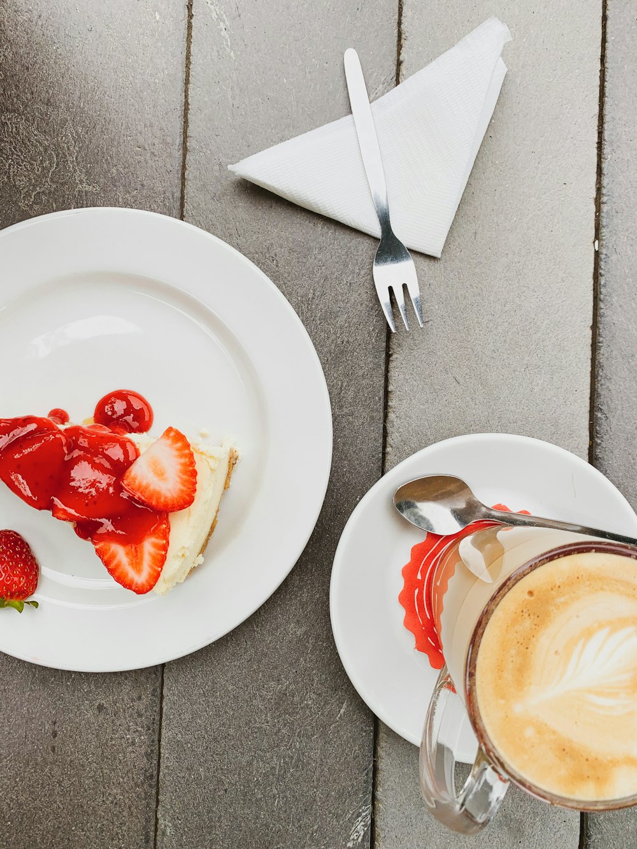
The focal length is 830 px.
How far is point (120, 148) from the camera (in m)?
0.449
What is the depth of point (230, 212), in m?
0.447
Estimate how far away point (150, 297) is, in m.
0.433
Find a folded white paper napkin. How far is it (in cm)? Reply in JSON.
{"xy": [407, 142], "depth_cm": 43.8}
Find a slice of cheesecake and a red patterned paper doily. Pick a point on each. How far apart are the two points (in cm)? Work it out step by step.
Slice of cheesecake: pixel (198, 512), depth ≈ 40.9 cm
Red patterned paper doily: pixel (424, 588), depth ≈ 40.6 cm
Gap in the image plane ≈ 11.7 cm
Depth gap = 40.9 − 40.6 = 0.3 cm
Distance = √(gap in the image plane² + depth gap²) = √(11.7² + 0.3²) = 11.7 cm
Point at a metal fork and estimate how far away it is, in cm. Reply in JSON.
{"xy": [389, 246], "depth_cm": 44.0}
